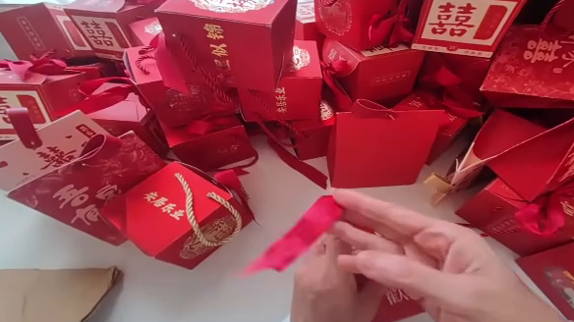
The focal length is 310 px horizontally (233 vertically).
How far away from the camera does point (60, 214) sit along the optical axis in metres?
0.321

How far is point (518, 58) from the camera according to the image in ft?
1.013

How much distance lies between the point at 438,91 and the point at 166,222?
14.81 inches

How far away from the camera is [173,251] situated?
12.17 inches

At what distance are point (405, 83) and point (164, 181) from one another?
32.7cm

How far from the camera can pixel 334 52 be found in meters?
0.374

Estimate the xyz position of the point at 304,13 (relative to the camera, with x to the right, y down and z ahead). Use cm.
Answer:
(2.4, -26.1, 39.3)

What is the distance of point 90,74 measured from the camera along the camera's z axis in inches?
17.94

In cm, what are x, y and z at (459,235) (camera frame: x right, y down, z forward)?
(9.2, 5.2, 16.0)

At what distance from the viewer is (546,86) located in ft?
0.946

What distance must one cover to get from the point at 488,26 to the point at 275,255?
345 millimetres

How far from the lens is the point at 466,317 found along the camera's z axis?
134 millimetres

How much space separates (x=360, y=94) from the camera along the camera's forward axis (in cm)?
38.0

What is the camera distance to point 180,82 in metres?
0.266

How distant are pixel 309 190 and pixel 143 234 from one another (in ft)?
0.646

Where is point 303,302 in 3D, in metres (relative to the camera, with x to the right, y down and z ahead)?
(0.013, 0.124, 0.220)

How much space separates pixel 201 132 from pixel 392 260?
0.270 metres
